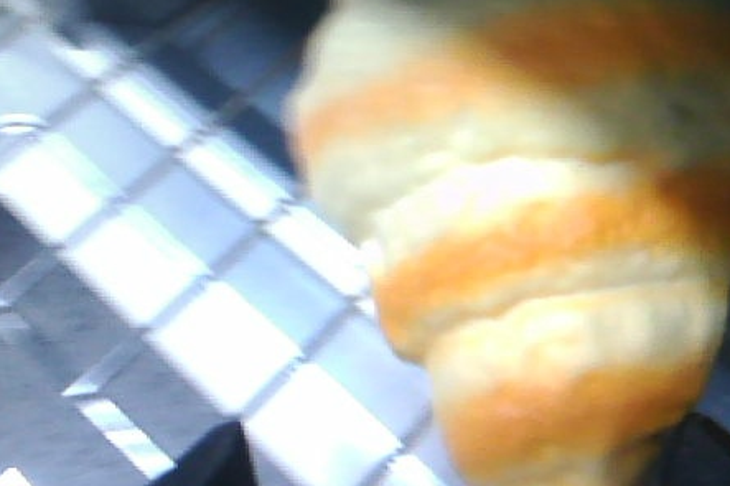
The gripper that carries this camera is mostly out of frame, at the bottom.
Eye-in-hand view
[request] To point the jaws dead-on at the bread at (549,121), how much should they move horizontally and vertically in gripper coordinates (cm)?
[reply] It's 1.1 cm right and 5.0 cm up in the gripper's frame.
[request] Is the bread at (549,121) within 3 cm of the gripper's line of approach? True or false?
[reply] false
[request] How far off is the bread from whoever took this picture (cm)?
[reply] I'd say 11.2 cm.
